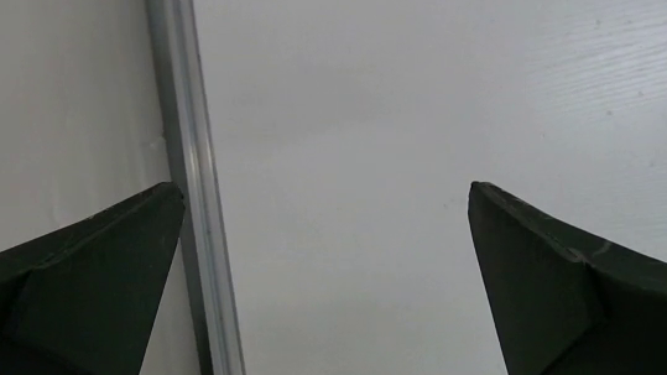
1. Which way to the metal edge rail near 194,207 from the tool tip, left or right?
Left
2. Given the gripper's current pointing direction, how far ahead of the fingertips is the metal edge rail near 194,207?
17 centimeters
